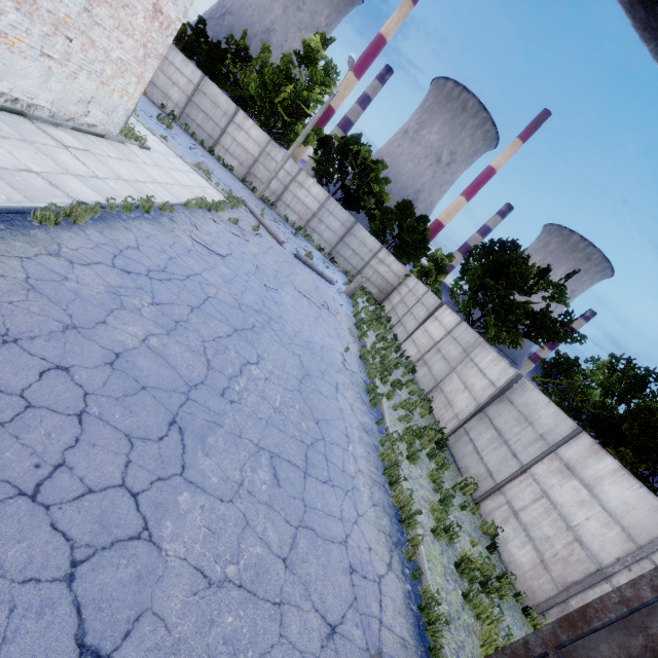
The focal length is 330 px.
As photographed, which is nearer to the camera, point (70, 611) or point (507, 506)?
point (70, 611)

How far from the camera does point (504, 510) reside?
9211 millimetres

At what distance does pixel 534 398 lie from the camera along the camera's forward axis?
424 inches

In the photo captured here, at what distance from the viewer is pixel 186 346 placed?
587 cm

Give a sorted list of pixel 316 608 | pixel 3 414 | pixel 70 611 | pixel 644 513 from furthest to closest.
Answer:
pixel 644 513 → pixel 316 608 → pixel 3 414 → pixel 70 611

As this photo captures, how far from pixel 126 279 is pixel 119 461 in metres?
3.73

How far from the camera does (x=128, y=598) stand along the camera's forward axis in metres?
2.82

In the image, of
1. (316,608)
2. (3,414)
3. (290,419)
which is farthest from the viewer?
(290,419)

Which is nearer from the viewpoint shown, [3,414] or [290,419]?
[3,414]

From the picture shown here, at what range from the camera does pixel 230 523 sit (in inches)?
157

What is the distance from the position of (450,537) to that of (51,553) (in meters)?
6.85

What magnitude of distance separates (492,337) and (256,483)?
1812 cm

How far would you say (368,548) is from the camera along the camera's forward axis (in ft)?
17.6

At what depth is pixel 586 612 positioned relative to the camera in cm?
265

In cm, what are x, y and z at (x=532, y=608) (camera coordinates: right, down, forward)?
(452, 621, 732)

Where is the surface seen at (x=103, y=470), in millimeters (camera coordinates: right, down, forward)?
(-2351, 1473, 3428)

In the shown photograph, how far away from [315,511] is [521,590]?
632cm

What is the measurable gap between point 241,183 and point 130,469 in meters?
24.1

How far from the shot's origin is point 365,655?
3963mm

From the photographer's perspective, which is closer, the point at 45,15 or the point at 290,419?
the point at 290,419

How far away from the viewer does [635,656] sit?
2.63 metres

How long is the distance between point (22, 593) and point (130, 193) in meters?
9.21

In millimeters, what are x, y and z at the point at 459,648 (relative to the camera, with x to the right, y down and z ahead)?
(2032, 4988, 5141)
